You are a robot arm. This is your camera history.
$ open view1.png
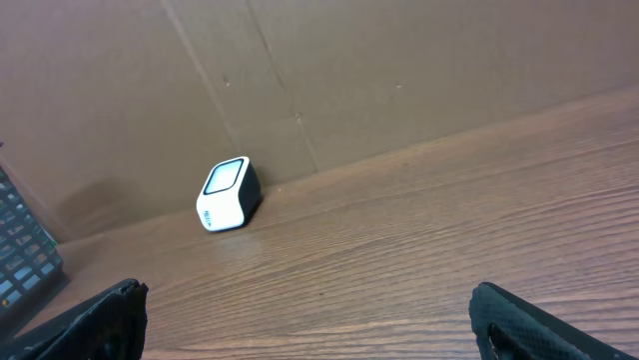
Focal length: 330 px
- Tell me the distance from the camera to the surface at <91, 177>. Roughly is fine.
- 777 millimetres
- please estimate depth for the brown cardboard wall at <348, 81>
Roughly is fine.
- 573 millimetres
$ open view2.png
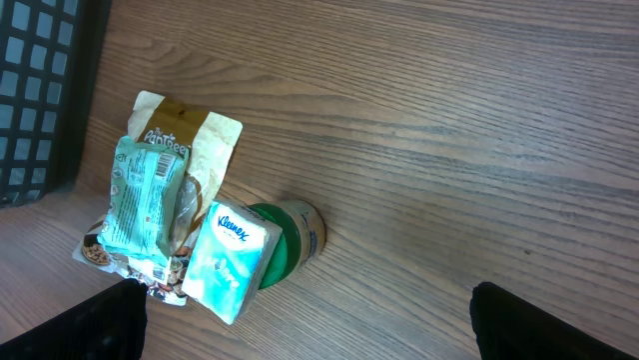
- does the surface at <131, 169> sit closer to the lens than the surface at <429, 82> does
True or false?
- False
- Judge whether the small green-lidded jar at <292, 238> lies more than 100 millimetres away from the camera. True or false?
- True
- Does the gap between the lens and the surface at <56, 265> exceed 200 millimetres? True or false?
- True
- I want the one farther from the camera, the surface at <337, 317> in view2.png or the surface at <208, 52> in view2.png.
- The surface at <208, 52> in view2.png
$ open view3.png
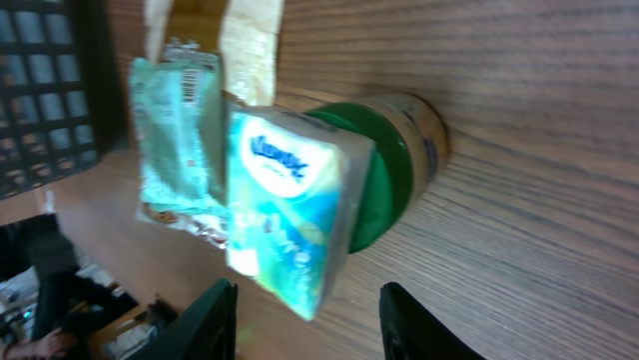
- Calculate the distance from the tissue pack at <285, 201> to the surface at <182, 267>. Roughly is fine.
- 373 millimetres
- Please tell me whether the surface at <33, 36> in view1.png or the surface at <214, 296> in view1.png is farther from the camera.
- The surface at <33, 36> in view1.png
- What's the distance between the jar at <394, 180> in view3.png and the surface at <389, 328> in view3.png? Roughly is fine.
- 57 millimetres
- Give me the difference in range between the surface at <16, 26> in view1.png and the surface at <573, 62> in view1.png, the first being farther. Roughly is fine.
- 123 millimetres
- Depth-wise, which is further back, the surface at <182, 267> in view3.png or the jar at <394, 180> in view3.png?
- The surface at <182, 267> in view3.png
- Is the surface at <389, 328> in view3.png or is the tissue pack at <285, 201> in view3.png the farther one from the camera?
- The tissue pack at <285, 201> in view3.png
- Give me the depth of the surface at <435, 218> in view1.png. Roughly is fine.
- 399 millimetres
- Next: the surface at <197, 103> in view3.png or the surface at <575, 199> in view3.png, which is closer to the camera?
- The surface at <575, 199> in view3.png
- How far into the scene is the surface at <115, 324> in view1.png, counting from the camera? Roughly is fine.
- 80 millimetres
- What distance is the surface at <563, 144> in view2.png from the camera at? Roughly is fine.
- 244 millimetres
